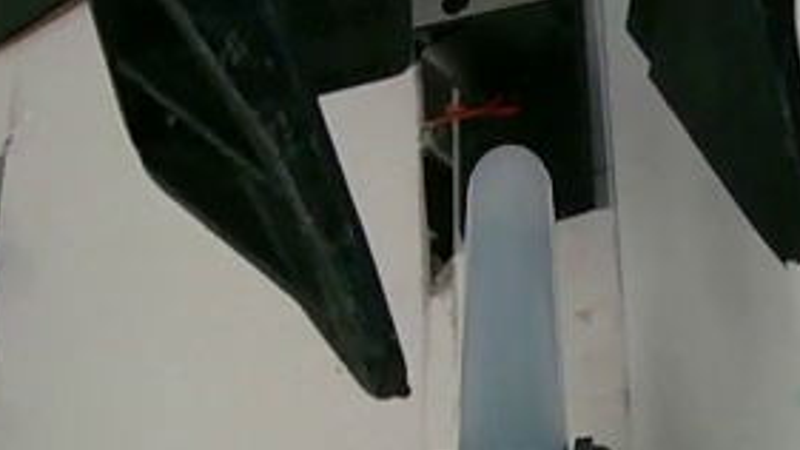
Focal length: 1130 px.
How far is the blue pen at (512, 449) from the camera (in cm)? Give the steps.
Real size: about 1.4 cm
Endpoints: (459, 449), (567, 449)
Size in pixels = 567 - 459 = 108 px
Distance = focal length * real size / size in pixels = 1130 * 1.4 / 108 = 14.6 cm
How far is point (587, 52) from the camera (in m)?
0.53
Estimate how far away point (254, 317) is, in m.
0.62
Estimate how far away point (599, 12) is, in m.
0.54
